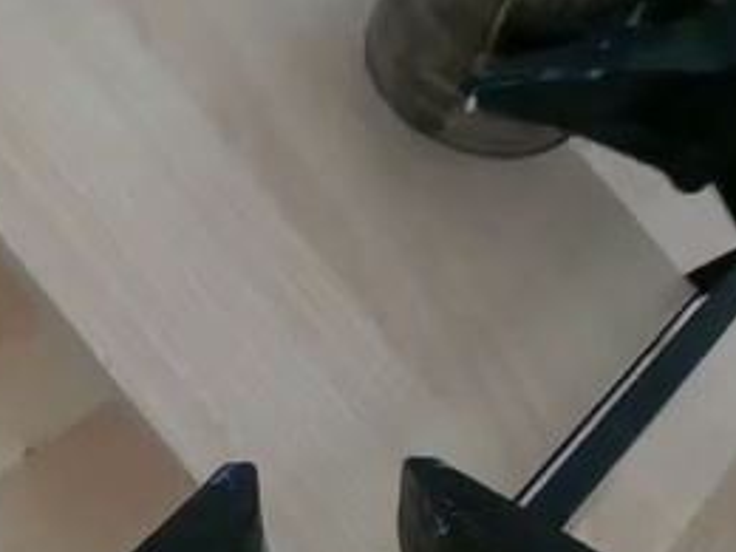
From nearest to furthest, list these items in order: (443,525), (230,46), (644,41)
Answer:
(443,525) → (644,41) → (230,46)

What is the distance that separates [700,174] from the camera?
274 mm

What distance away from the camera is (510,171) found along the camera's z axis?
332mm

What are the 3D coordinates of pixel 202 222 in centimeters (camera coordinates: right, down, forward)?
(-4.9, -1.6, 26.7)

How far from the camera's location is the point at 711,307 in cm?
29.9

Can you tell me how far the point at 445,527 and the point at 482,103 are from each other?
0.582 feet

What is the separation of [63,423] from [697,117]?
10.19 inches

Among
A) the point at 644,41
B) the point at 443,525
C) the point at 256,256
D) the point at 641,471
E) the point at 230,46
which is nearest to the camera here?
the point at 443,525

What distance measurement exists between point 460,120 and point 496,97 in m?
0.059

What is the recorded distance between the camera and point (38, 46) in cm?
26.4

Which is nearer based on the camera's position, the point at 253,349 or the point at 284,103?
the point at 253,349

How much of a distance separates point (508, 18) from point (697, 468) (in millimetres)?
344

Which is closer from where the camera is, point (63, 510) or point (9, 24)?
point (9, 24)

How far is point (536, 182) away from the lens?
0.335 metres

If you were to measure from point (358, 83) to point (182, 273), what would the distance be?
9.9cm

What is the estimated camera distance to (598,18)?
0.254 metres

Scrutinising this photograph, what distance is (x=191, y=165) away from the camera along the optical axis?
0.273 metres

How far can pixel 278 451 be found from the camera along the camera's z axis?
0.249 m

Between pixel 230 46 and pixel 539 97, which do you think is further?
pixel 230 46

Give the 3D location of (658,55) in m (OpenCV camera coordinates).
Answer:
(0.071, -0.055, 0.246)

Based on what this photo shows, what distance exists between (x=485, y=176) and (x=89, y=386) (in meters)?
0.185

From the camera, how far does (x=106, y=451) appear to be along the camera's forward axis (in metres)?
0.370

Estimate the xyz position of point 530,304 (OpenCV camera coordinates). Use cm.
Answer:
(5.2, 1.0, 31.2)
